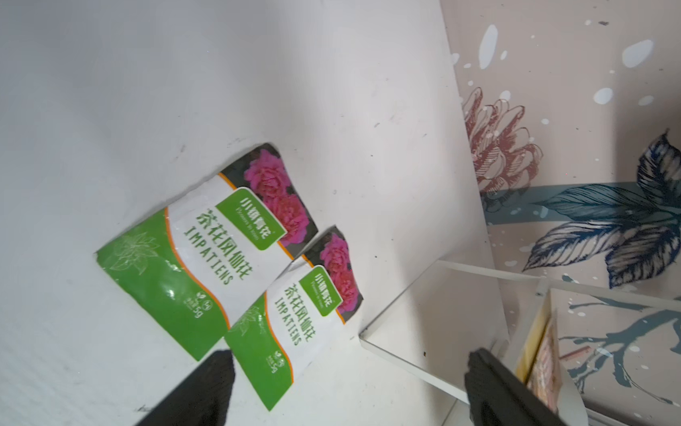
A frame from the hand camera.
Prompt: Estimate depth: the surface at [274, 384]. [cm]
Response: 26.5 centimetres.

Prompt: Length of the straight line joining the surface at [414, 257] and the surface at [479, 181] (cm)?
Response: 31.3 centimetres.

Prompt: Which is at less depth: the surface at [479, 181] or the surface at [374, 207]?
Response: The surface at [374, 207].

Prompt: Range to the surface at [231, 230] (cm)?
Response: 23.0 centimetres.

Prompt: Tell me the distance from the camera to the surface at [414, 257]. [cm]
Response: 42.0 centimetres.

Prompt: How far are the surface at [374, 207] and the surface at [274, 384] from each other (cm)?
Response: 21.2 centimetres.

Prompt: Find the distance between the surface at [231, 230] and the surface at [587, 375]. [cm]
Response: 98.9 centimetres.

